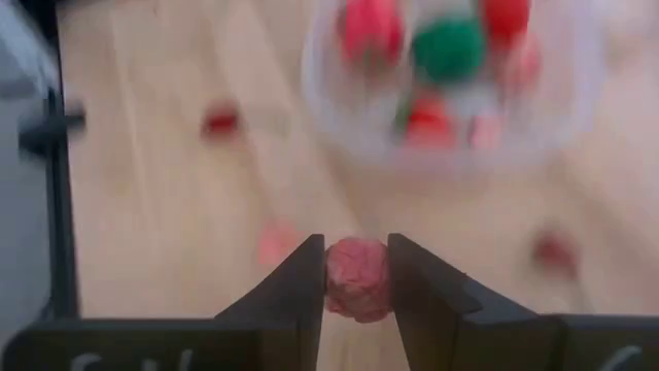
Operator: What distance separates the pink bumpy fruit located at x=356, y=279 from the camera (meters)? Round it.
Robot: 0.09 m.
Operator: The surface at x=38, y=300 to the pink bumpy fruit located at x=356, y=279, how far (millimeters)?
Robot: 252 mm.
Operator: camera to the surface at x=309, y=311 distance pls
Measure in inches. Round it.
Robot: 3 in.
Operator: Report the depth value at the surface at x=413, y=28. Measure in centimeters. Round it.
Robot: 27 cm.
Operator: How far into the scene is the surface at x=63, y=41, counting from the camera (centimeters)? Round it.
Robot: 33 cm.
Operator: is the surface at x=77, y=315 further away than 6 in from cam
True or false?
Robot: True.
